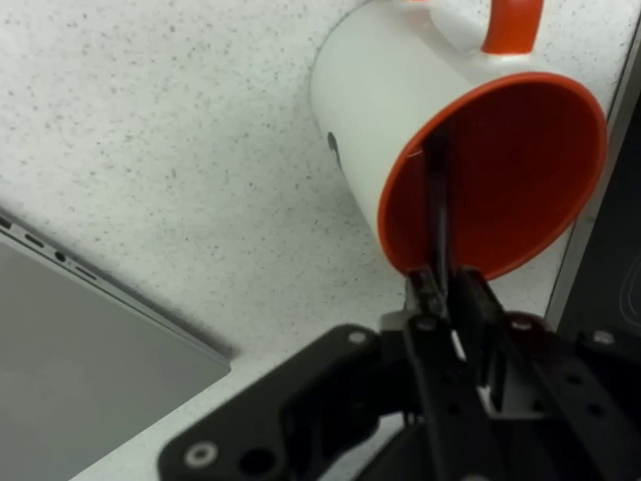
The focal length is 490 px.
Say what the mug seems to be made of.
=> The mug seems to be made of glazed ceramic.
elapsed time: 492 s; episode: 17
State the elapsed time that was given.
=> The elapsed time given is 492 s.
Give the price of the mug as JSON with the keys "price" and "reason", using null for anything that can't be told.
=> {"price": null, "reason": "The photo doesn't show what the mug cost."}
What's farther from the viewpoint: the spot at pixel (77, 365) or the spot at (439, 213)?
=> The spot at pixel (77, 365).
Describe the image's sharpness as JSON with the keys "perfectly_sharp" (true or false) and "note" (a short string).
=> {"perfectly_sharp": false, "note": "The picture is somewhat soft, with the gripper at the bottom looking blurry."}
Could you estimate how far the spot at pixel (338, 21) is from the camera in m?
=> Roughly 0.211m.
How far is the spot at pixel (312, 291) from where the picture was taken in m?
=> Roughly 0.311m.
